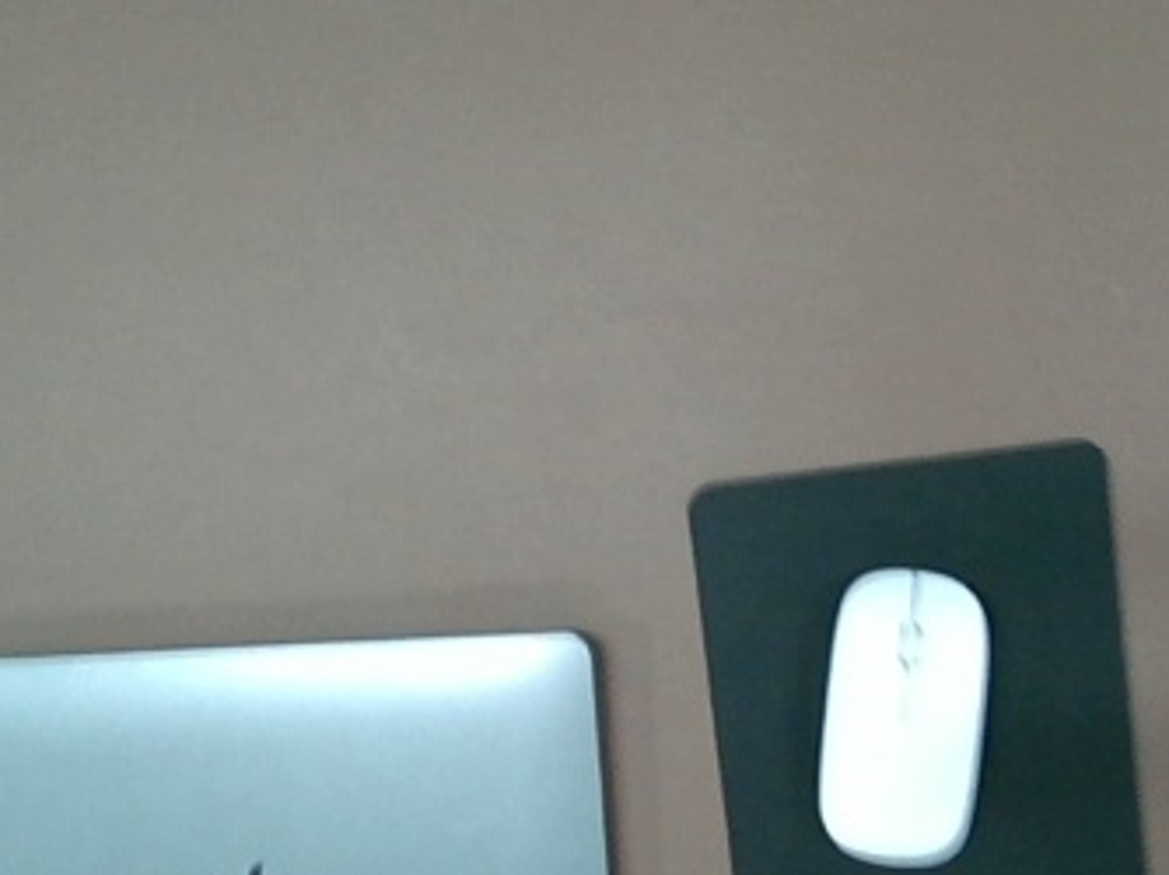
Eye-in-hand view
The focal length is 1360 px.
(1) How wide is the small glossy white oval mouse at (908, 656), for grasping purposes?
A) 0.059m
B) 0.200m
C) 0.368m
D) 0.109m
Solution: A)
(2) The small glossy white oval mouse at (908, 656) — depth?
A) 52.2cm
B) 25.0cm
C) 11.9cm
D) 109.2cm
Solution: A)
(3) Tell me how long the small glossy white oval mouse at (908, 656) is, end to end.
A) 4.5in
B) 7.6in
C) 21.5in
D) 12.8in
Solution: A)
